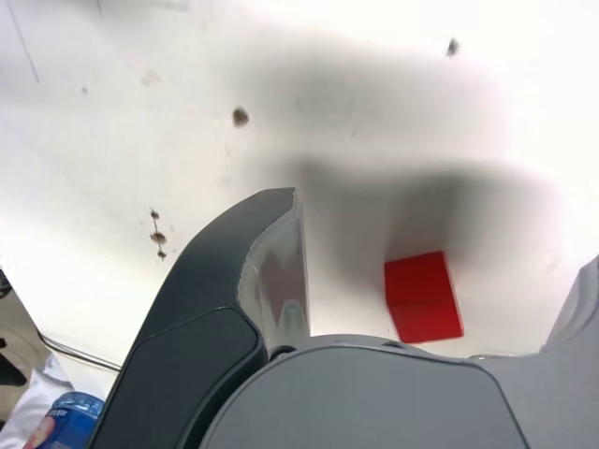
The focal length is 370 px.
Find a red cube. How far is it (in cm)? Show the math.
Position in the image: (423, 296)
Endpoints: (412, 257), (430, 342)
Size in the image = √((430 - 412)² + (342 - 257)²) = 87 px
Real size ≈ 5.4 cm
Distance from the camera = focal length · real size / size in the image = 370 · 5.4 / 87 = 23.0 cm
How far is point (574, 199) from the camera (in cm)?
20.3
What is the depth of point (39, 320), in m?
0.354
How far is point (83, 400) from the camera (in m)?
0.433
